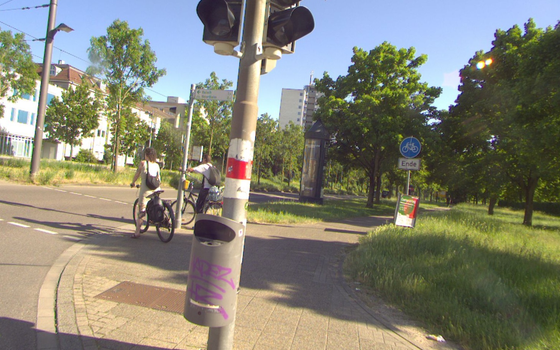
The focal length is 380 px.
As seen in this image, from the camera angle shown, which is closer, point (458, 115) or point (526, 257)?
point (526, 257)

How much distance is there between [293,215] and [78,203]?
7.01 meters

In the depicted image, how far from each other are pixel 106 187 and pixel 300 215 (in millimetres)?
9849

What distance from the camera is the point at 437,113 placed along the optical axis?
1020 inches

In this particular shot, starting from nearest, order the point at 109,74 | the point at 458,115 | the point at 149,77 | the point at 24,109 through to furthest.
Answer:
the point at 109,74 < the point at 149,77 < the point at 458,115 < the point at 24,109

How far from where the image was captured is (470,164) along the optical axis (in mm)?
28497

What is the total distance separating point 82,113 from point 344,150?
34.3 m

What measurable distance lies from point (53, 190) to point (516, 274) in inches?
576

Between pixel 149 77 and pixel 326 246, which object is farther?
pixel 149 77

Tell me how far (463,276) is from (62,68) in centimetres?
7338

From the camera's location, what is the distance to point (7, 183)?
13.8m

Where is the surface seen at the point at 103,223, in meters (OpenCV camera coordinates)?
(-4.13, 1.09, 8.67)

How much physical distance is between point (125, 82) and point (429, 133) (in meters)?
17.5

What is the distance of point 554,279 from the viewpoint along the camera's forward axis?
21.5 feet

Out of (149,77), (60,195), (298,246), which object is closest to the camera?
(298,246)

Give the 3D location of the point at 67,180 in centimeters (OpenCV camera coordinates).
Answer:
(-950, 24, 1649)

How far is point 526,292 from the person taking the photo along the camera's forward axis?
5.66 m

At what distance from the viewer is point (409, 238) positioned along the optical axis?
27.5 ft

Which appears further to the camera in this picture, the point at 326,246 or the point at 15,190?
the point at 15,190

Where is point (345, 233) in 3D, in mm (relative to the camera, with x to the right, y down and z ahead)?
(1873, 1622, 11037)

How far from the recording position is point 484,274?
6.31m

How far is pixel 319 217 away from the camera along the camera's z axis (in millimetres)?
14607

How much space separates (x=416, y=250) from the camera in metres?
7.67
